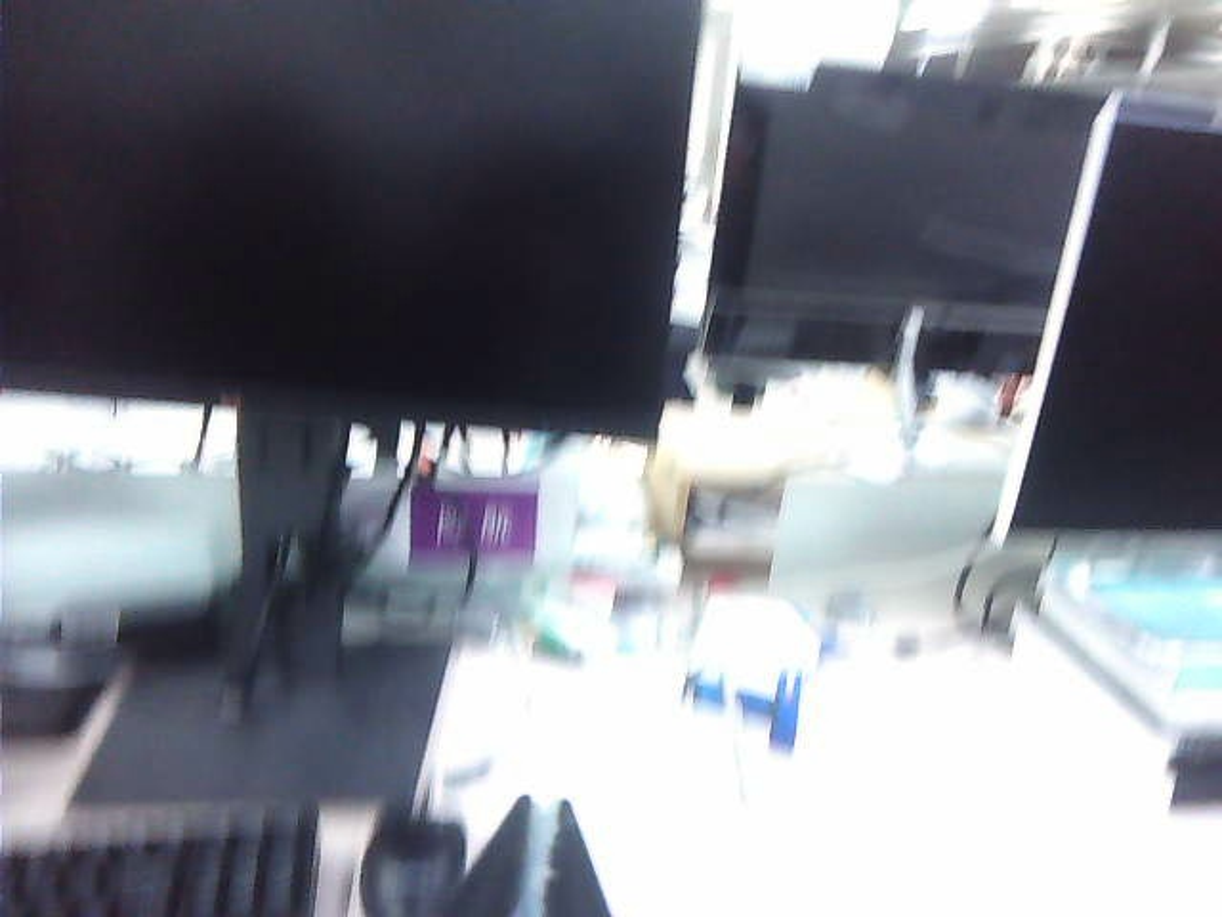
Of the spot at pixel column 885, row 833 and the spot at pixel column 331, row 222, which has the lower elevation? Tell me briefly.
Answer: The spot at pixel column 885, row 833 is lower.
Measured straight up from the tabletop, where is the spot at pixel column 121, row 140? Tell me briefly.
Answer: It's 16.1 inches up.
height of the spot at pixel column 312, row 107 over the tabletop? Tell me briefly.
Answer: Its height is 17.2 inches.
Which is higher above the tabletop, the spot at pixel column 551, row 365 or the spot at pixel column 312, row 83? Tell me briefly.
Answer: The spot at pixel column 312, row 83 is higher.
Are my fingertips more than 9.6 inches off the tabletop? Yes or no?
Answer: Yes.
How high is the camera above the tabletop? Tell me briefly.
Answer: It's 17.7 inches up.
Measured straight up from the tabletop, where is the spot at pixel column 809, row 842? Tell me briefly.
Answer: It's 0.0 inches up.
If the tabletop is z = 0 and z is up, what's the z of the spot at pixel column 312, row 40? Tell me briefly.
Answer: Its height is 18.5 inches.
